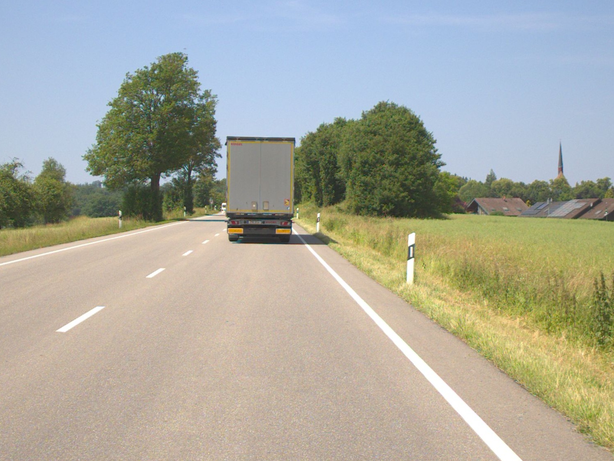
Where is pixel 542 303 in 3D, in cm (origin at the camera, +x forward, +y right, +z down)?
(2276, 379, 117)

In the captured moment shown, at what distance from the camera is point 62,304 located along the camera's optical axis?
67.4ft

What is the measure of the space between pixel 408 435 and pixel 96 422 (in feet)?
7.06

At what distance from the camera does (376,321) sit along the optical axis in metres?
18.3

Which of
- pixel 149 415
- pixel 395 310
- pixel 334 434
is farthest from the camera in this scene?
pixel 395 310

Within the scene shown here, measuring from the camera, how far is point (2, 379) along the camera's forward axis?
12056 millimetres

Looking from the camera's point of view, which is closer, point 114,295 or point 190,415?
point 190,415

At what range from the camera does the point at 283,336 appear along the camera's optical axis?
1614cm

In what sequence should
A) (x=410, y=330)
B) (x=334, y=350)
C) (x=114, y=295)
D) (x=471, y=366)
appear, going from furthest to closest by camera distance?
(x=114, y=295) → (x=410, y=330) → (x=334, y=350) → (x=471, y=366)

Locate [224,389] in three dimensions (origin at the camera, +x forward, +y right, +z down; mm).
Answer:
(11507, -676, 1288)

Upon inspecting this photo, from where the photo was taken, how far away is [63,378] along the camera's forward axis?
12046 millimetres

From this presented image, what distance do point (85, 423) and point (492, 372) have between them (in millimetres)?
4509

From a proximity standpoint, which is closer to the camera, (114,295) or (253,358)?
(253,358)

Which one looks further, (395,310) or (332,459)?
(395,310)

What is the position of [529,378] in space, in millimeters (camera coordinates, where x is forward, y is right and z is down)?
(12332, 1945, 1277)

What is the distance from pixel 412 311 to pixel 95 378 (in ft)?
27.6

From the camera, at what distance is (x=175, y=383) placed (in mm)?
11976

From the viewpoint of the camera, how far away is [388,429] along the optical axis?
9.73 meters

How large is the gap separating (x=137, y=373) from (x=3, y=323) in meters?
5.43

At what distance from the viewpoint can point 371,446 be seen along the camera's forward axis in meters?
8.91

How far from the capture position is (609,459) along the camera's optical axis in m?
8.51

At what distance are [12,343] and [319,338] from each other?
11.1 ft

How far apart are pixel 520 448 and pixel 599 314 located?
1037 cm
